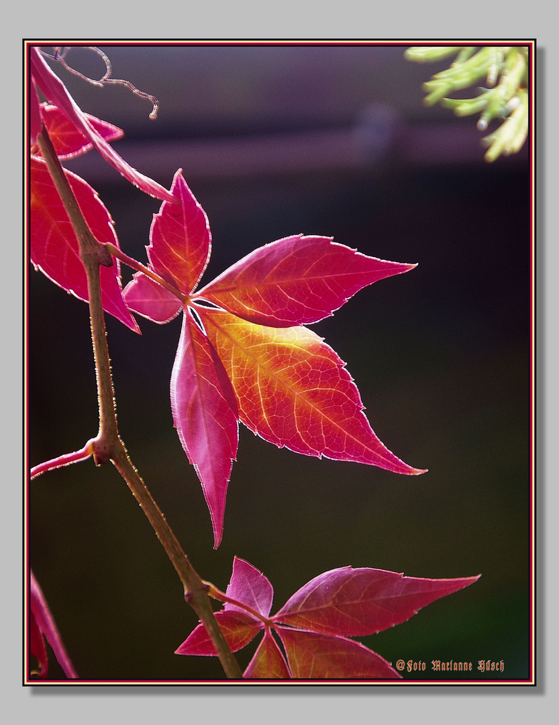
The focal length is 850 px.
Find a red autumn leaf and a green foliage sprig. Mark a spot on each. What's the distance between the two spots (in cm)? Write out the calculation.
Red autumn leaf: at (257, 352), depth ≈ 22.9 cm
Green foliage sprig: at (490, 98), depth ≈ 30.6 cm
Offset across the image ≈ 12.4 cm
Depth offset = 30.6 − 22.9 = 7.7 cm
Total distance = √(offset across the image² + depth offset²) = √(12.4² + 7.7²) = 14.6 cm
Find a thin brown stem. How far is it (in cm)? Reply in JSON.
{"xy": [107, 413], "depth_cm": 20.4}
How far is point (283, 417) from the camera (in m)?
0.23
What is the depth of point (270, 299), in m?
0.23
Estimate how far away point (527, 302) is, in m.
0.31
